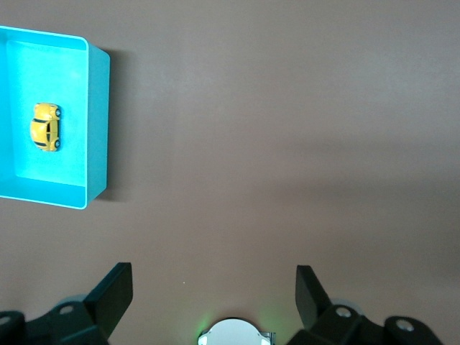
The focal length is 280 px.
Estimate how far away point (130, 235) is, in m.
0.677
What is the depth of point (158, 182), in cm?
64.0
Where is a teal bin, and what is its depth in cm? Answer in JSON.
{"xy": [47, 67], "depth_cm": 58.9}
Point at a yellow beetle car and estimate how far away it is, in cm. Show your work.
Location: (45, 122)
Edges: (44, 150), (46, 103)
Size in pixels = √((46 - 44)² + (150 - 103)²) = 47 px
Physical size ≈ 10.2 cm
Depth = focal length × physical size / size in pixels = 280 × 10.2 / 47 = 60.8 cm
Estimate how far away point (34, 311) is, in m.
0.746
